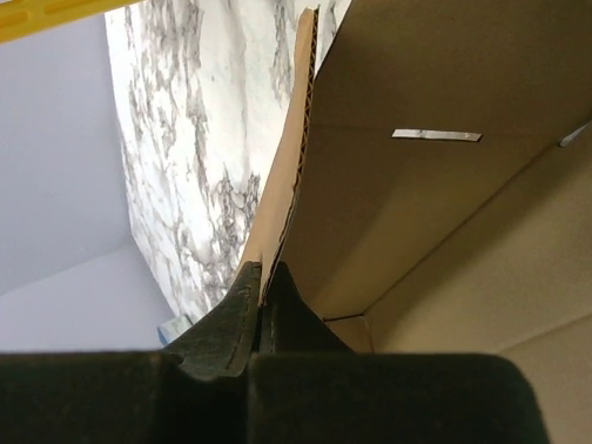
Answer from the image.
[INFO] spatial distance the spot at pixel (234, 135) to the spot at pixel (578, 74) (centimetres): 25.5
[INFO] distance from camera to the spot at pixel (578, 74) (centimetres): 12.6
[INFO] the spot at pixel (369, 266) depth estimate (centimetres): 21.3
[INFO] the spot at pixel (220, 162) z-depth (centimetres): 39.1
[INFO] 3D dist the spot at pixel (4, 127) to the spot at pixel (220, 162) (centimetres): 35.7
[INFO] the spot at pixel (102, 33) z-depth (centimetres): 54.9
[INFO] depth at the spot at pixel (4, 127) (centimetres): 56.6
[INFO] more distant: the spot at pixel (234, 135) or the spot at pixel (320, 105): spot at pixel (234, 135)
